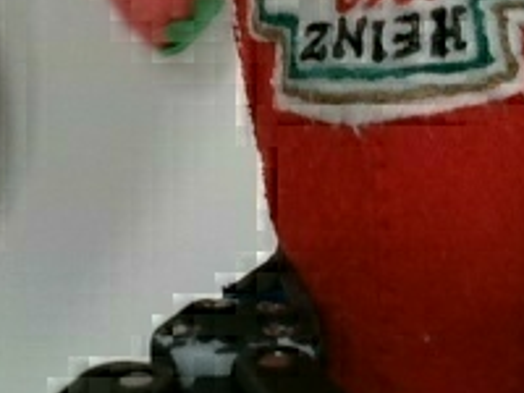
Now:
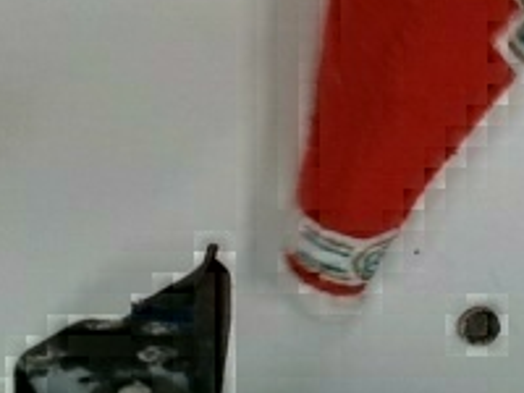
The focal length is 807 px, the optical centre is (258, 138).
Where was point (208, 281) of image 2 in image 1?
on the gripper
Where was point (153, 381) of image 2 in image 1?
on the gripper
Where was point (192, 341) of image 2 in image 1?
on the gripper
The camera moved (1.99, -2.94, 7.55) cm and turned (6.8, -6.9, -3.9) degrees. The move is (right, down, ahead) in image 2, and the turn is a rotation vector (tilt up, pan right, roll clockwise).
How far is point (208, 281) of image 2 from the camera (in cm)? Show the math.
Same point in image 1: it moves with the camera, so can't triangulate
Depth ≈ 13.9 cm
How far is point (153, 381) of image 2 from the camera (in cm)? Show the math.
Same point in image 1: it moves with the camera, so can't triangulate
Depth ≈ 10.3 cm
